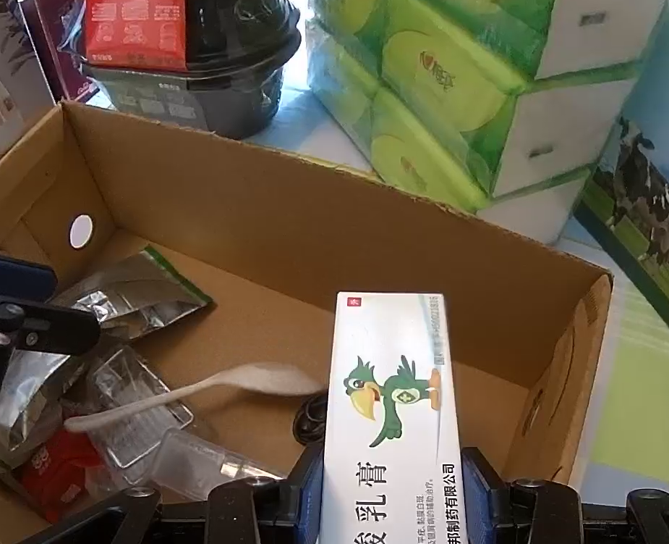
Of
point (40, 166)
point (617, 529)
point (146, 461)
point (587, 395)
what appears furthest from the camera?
point (40, 166)

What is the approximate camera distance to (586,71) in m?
0.24

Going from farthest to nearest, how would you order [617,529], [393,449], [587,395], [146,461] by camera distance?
1. [146,461]
2. [587,395]
3. [393,449]
4. [617,529]

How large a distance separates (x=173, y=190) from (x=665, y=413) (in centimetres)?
35.3

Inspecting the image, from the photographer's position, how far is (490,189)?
0.29 meters

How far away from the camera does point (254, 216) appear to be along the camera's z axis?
1.010 feet

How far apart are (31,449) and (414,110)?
0.31 metres

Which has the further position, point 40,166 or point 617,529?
point 40,166

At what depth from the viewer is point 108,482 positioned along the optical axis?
273mm

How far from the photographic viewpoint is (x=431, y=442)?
131mm

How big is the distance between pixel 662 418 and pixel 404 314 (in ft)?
0.83

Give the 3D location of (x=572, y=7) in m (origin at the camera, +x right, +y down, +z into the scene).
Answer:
(0.100, -0.119, 0.201)

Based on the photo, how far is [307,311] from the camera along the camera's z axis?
0.36m

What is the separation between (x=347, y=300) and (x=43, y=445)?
8.75 inches

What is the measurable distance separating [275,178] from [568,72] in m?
0.16

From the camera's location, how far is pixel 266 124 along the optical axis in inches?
18.28

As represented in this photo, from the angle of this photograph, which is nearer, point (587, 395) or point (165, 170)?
point (587, 395)

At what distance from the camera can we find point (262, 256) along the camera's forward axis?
339 millimetres

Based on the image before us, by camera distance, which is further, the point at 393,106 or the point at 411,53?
the point at 393,106

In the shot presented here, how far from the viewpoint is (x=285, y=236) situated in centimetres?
30.8

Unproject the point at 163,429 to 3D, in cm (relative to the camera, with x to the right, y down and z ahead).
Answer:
(-9.8, 8.6, 28.5)

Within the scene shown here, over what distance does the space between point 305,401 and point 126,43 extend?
0.996ft

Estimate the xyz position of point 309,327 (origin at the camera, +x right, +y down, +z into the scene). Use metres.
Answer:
(-0.017, 0.035, 0.350)
